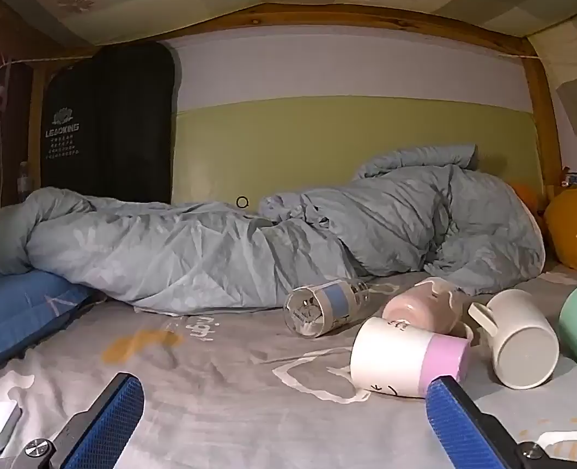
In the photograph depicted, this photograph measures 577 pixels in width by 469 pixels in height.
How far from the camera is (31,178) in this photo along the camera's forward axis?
37.31 inches

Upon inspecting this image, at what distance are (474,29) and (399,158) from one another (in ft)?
2.50

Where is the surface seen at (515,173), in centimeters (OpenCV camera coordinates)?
(92.7, -28.1, 113.5)

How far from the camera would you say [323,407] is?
0.29 metres

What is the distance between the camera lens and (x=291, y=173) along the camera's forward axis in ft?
3.57

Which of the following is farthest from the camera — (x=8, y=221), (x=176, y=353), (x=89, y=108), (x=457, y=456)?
(x=89, y=108)

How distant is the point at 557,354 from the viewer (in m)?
0.24

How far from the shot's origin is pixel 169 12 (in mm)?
825

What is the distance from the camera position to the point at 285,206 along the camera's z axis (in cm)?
83.0

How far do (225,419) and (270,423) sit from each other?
0.137ft

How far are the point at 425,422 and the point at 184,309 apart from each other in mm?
462

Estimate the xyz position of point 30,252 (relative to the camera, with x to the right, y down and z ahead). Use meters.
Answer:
(-0.552, 0.019, 0.563)

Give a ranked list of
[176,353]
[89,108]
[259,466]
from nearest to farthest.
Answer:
[259,466] < [176,353] < [89,108]

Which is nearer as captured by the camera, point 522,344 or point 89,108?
point 522,344

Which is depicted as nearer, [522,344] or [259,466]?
[259,466]

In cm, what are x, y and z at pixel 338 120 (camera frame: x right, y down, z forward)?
(16.7, -38.8, 108.5)

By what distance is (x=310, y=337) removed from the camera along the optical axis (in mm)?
479

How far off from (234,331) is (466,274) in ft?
1.51

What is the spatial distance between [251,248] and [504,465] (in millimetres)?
605

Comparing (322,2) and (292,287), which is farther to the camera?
(322,2)

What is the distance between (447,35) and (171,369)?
1.40 meters

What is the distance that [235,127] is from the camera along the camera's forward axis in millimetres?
1067

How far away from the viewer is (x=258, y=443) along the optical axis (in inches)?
9.04
